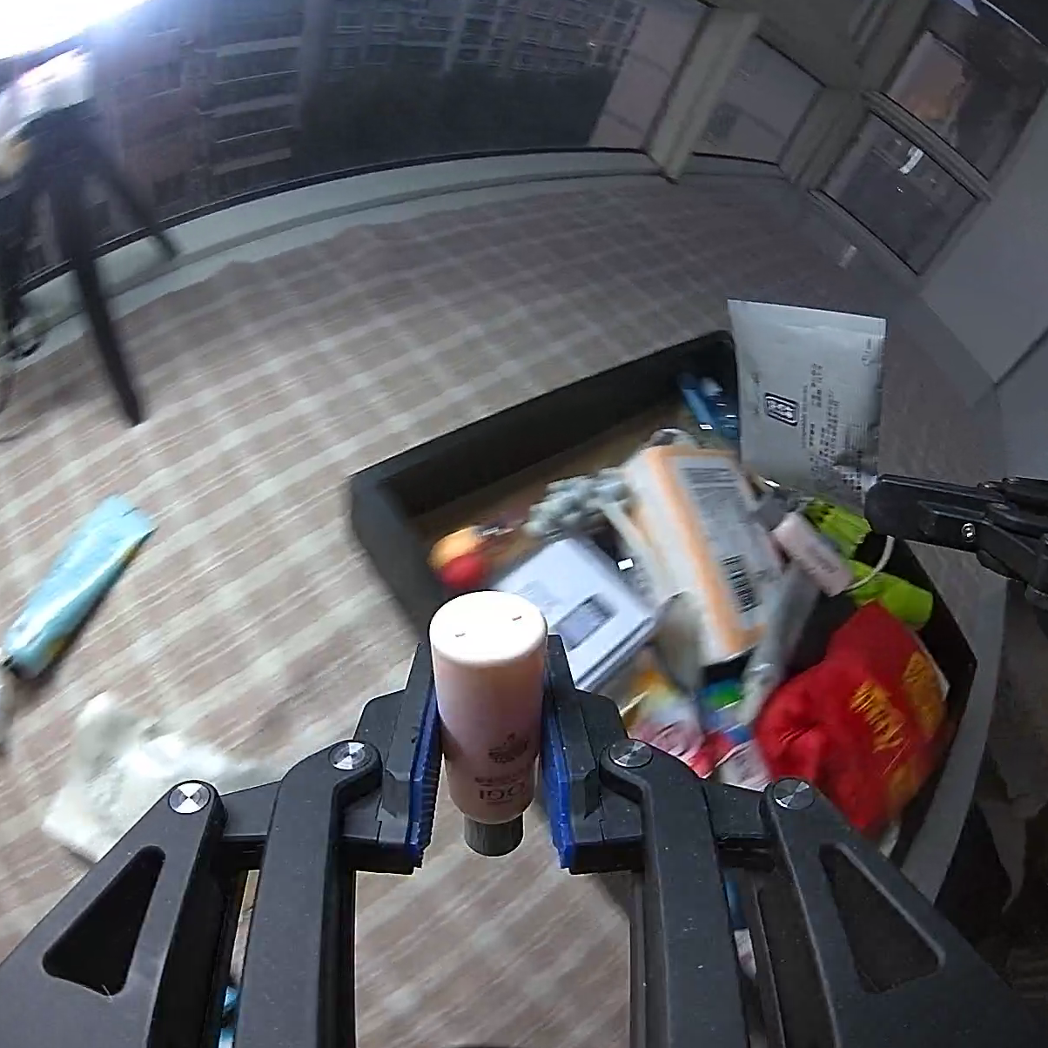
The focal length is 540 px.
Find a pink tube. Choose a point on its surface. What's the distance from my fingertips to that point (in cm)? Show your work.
Where the fingertips would meet: pixel (492, 652), depth ≈ 13.1 cm
Pink tube: pixel (488, 661), depth ≈ 8.2 cm
Ahead = object depth − fingertip depth = 8.2 − 13.1 = -4.9 cm
Right of the fingertips ≈ 0.0 cm
Down from the fingertips ≈ -1.1 cm
Distance = √(ahead² + right² + down²) = √((-4.9)² + 0.0² + (-1.1)²) = 5.0 cm
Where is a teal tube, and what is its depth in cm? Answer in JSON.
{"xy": [75, 566], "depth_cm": 20.4}
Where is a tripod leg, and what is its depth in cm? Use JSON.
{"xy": [101, 313], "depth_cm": 21.3}
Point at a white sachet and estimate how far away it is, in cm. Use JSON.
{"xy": [127, 757], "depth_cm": 17.8}
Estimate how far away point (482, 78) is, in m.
0.40
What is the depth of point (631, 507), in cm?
25.4
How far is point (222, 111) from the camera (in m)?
0.28
